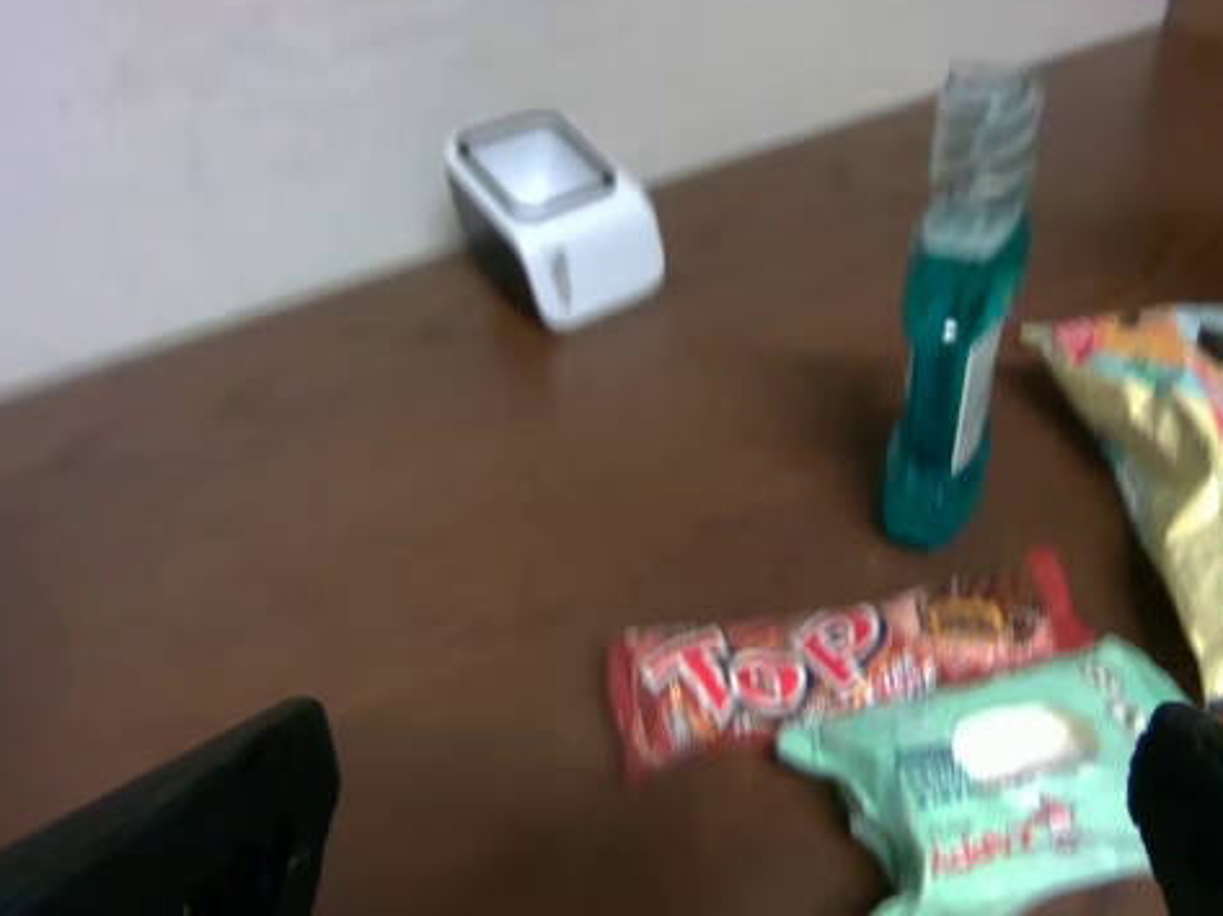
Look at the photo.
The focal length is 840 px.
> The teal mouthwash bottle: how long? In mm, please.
176 mm.
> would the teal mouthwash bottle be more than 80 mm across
No.
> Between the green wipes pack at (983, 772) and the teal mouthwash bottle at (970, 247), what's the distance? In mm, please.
160 mm.
